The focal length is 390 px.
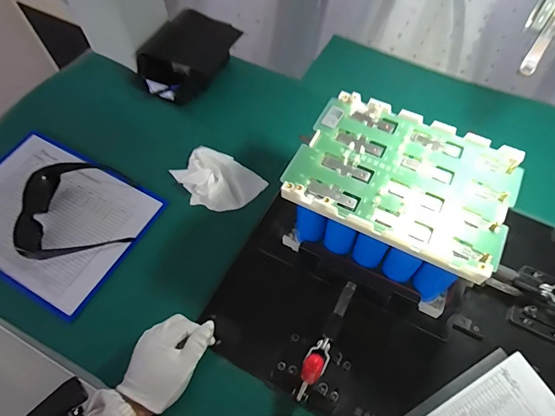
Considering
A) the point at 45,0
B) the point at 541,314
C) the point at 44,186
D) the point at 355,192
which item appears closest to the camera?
the point at 355,192

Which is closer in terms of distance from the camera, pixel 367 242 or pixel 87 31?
pixel 367 242

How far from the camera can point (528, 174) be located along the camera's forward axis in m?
0.641

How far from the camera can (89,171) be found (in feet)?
2.076

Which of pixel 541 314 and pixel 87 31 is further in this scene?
pixel 87 31

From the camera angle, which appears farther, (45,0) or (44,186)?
(45,0)

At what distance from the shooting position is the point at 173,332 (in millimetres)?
474

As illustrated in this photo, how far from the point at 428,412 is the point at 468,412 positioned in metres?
0.049

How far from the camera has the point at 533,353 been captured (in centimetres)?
49.8

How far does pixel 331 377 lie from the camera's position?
0.486 meters

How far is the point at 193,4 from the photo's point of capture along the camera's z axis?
1.258 meters

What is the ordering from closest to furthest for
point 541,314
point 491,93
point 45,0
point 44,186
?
point 541,314, point 44,186, point 491,93, point 45,0

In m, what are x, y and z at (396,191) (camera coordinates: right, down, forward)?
(0.137, -0.019, 0.446)

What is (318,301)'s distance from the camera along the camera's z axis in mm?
524

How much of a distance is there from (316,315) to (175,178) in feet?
1.069

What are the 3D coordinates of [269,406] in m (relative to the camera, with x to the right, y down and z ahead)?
(-0.009, 0.248, 0.487)

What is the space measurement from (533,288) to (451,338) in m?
0.123

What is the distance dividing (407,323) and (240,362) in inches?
8.89

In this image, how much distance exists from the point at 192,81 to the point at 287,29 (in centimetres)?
87.0

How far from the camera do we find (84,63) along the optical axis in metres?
0.769

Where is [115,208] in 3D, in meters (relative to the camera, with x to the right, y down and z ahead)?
(-0.263, 0.001, 0.639)

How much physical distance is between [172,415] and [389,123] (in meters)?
0.459

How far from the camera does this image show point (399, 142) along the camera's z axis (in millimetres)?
480
